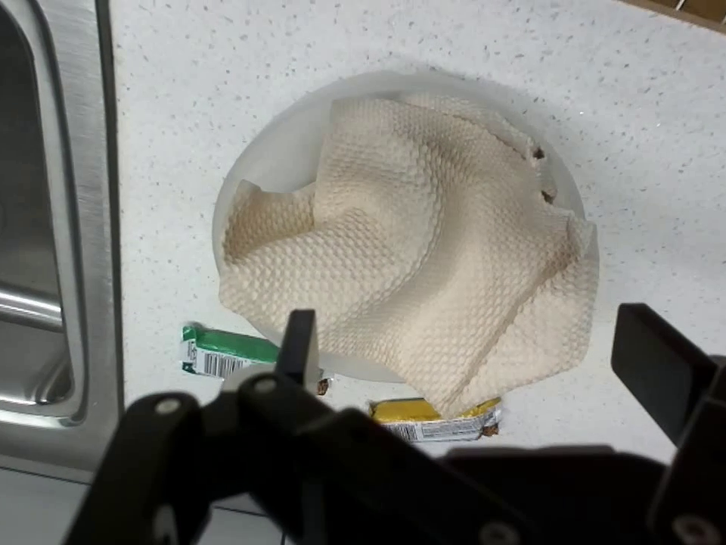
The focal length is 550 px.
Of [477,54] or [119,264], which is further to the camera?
[119,264]

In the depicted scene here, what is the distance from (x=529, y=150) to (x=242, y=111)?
6.86 inches

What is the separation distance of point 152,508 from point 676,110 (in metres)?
0.345

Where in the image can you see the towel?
[432,235]

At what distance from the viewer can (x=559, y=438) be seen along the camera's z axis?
52.4cm

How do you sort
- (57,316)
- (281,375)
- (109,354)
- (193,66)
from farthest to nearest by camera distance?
1. (57,316)
2. (109,354)
3. (193,66)
4. (281,375)

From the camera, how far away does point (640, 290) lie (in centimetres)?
40.6

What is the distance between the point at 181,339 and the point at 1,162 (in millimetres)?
241

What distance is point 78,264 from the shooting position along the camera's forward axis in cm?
43.0

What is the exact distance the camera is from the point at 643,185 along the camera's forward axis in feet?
1.160

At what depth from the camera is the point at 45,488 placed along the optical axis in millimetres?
611

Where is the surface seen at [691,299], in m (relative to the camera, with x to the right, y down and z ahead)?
(0.240, 0.020, 0.407)

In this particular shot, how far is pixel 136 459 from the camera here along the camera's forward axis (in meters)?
0.094

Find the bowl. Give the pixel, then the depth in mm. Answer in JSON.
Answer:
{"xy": [285, 154], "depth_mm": 323}

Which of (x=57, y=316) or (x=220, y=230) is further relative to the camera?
(x=57, y=316)

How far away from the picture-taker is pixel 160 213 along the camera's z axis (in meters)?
0.395

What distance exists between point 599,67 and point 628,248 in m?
0.133

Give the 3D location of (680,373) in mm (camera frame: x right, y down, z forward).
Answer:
(73, 23, 128)

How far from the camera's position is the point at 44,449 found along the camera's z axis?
1.921 feet
